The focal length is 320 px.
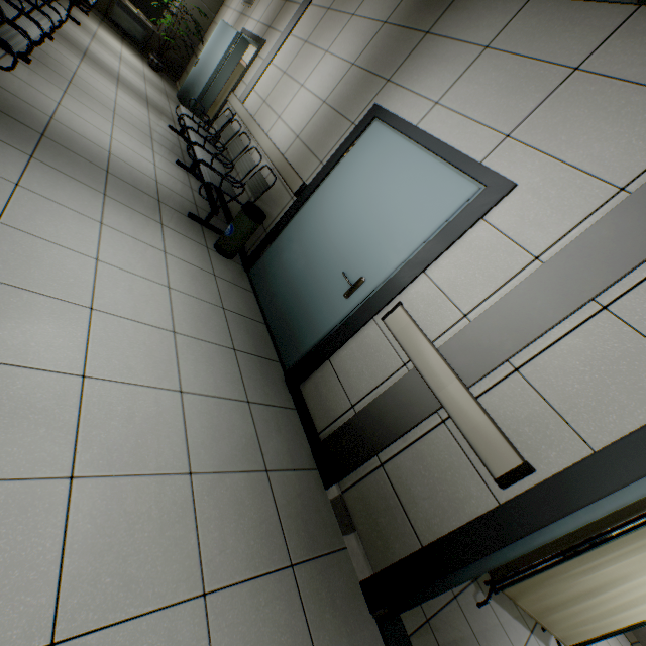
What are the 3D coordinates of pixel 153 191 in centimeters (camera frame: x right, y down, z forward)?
(-186, -145, 356)

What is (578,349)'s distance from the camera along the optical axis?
1.57 m

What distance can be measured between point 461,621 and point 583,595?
108 cm

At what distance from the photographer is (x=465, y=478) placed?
1.72 metres

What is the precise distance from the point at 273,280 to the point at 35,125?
2410 mm

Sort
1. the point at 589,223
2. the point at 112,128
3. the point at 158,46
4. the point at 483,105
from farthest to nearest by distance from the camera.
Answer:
1. the point at 158,46
2. the point at 112,128
3. the point at 483,105
4. the point at 589,223

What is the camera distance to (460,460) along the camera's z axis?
1759 mm

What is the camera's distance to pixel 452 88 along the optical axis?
8.53ft

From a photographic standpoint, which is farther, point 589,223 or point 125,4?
point 125,4

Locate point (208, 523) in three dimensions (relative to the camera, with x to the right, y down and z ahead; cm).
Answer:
(-54, 94, 151)

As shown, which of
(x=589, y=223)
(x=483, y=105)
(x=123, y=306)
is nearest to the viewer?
(x=589, y=223)

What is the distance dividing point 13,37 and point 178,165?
86.5 inches

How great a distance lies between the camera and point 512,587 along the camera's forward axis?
2.59m

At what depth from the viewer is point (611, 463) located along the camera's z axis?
136 centimetres

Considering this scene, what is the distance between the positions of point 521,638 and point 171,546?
10.1ft

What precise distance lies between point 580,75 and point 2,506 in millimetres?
3502

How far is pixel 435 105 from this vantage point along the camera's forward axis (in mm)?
2666

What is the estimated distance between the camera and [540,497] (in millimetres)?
1478

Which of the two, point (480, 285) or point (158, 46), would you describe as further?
point (158, 46)

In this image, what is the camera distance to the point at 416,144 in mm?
2664

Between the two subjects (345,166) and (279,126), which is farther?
(279,126)

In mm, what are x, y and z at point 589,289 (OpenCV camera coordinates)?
(1317, -167, 1594)

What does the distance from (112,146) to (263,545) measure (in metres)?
4.19
